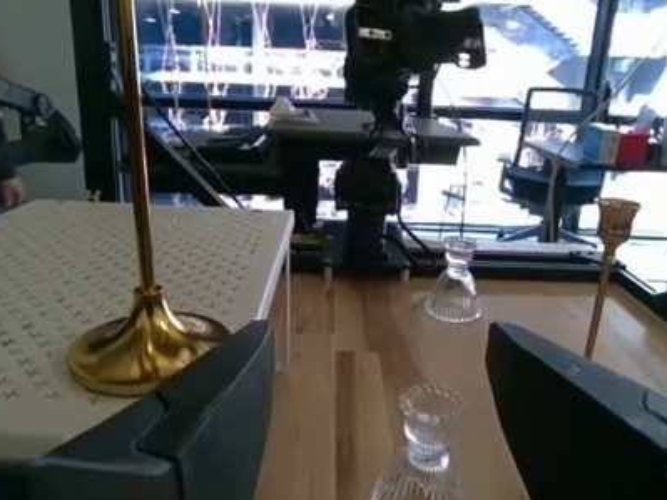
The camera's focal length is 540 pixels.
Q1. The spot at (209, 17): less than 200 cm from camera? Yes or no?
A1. No

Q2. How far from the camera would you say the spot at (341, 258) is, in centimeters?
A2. 76.5 cm or so.

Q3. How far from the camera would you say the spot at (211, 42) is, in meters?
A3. Its depth is about 3.368 m.

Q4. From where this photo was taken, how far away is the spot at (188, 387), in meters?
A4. That's 0.075 m.

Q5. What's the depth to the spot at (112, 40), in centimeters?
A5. About 68.8 cm from the camera.

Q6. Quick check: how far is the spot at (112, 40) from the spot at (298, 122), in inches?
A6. That's roughly 24.0 in.

